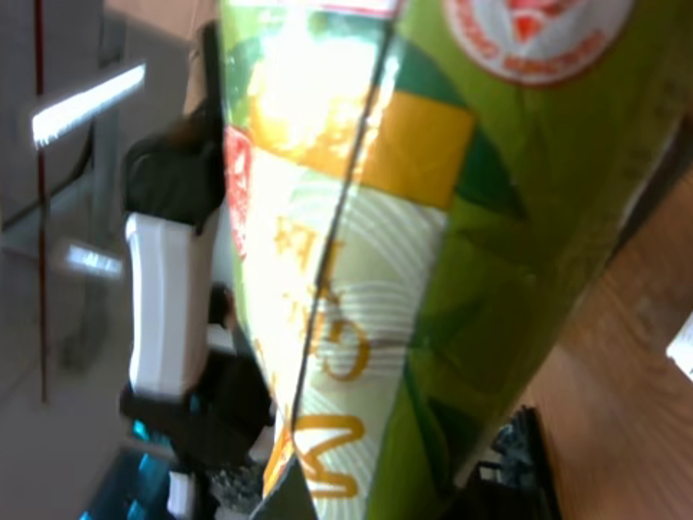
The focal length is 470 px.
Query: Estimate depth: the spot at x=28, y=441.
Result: ~362.8 cm
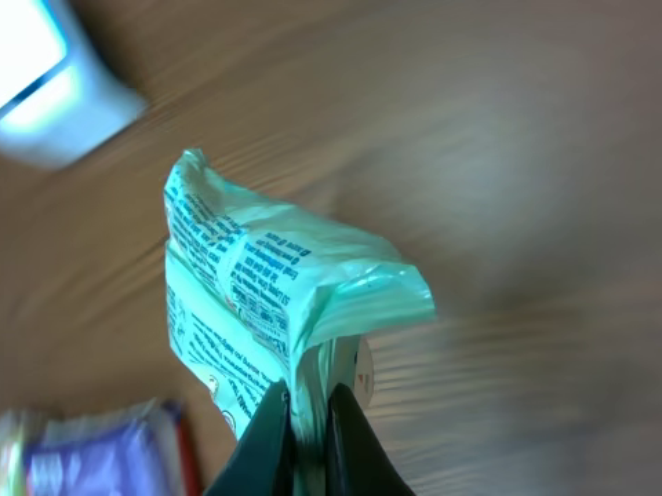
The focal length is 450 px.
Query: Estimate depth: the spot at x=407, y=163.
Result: ~28.5 cm
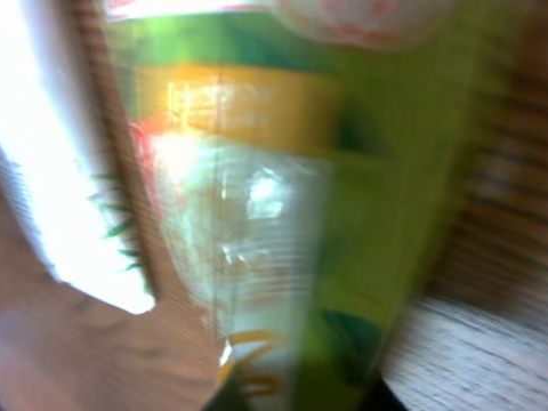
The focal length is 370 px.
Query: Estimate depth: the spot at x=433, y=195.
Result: ~8.3 cm
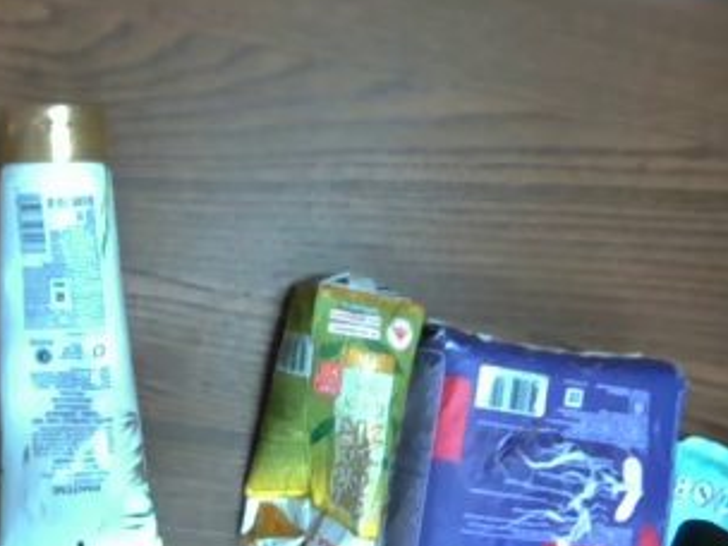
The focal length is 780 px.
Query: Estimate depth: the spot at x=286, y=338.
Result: ~37.5 cm
